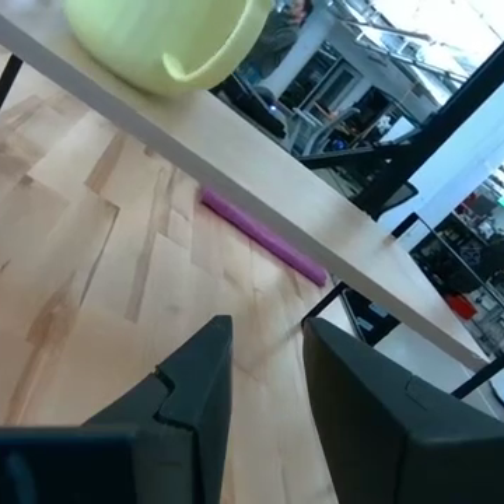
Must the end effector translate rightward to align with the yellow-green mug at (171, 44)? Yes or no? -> No
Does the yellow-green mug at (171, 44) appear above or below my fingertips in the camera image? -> Above
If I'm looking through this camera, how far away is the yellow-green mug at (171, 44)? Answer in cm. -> 24.9 centimeters
